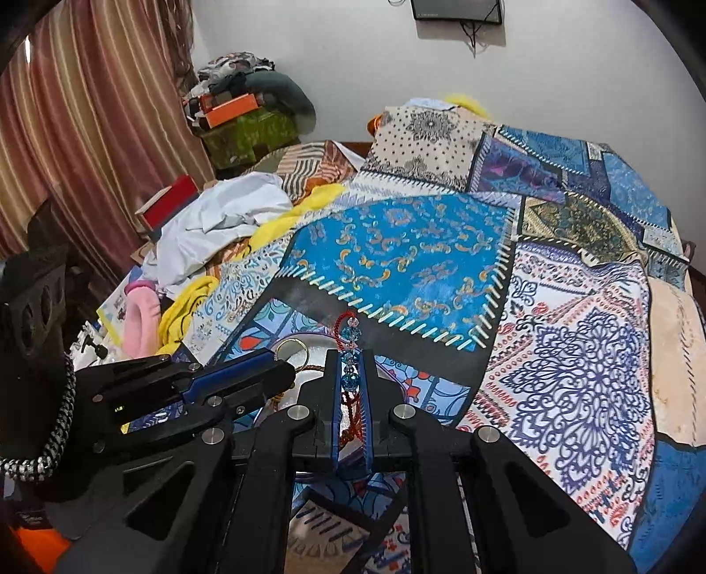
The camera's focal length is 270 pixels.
please estimate depth for point 467,220
Give it in cm.

30.4 centimetres

please estimate depth for point 415,239
Give it in cm.

27.5 centimetres

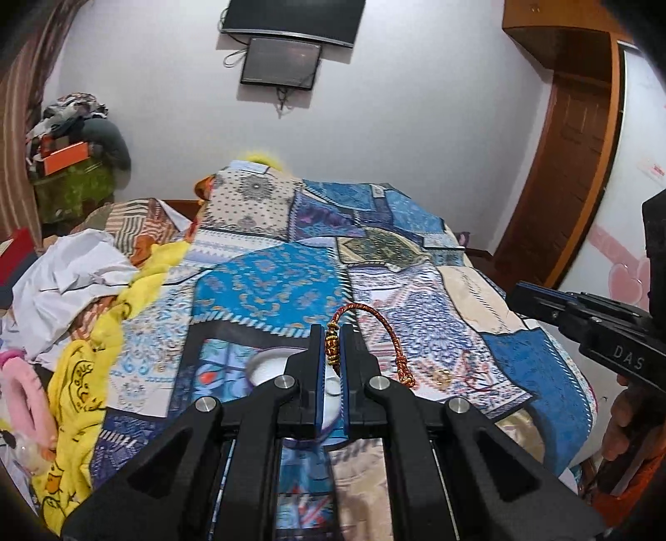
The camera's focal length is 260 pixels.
please estimate depth for point 519,217
Give it in cm.

173.2 centimetres

please estimate depth for point 309,227
Give it in cm.

68.9 centimetres

